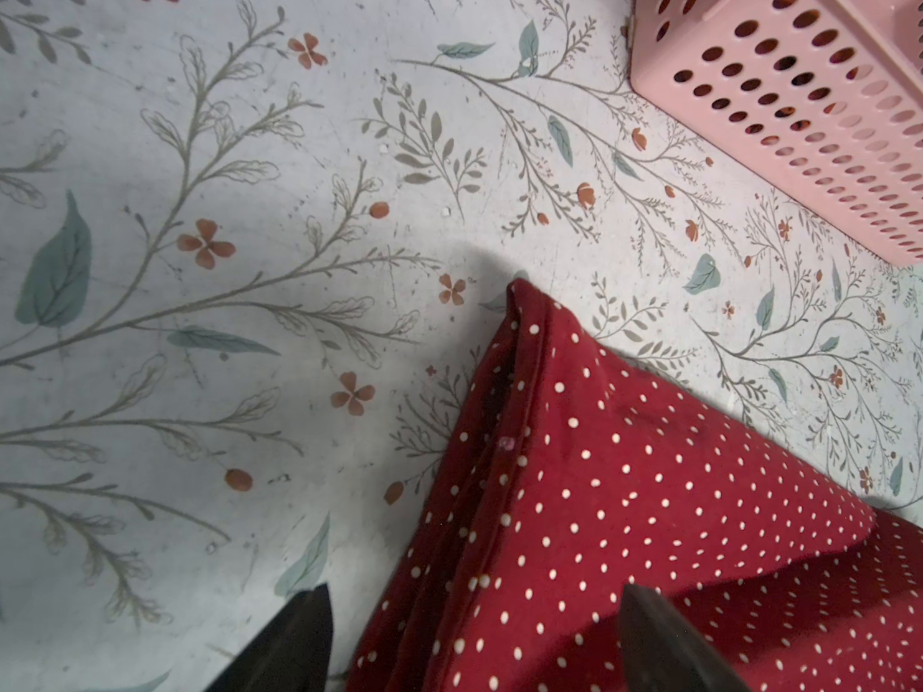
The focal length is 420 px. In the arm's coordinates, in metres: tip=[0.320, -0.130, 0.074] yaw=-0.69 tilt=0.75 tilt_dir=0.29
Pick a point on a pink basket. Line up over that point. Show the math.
Pink basket: pixel (879, 107)
Where the gripper would land: (392, 546)
Gap right in the image ≈ 0.221 m
Gap up in the image ≈ 0.186 m
Image right, in the arm's axes = (cos(yaw), sin(yaw)) = (cos(-0.69), sin(-0.69)) = (0.771, -0.637)
Image up, in the arm's axes = (-sin(yaw), cos(yaw)) = (0.637, 0.771)
Move = gap right × image right + gap up × image up = 0.221 × (0.771, -0.637) + 0.186 × (0.637, 0.771) = (0.289, 0.003) m
Goal = tip + move = (0.320, -0.130) + (0.289, 0.003) = (0.609, -0.127) m
Distance to move = √(0.289² + 0.003²) = 0.289 m
Lined up already (within 0.02 m)? 0.289 ≥ 0.02, so no
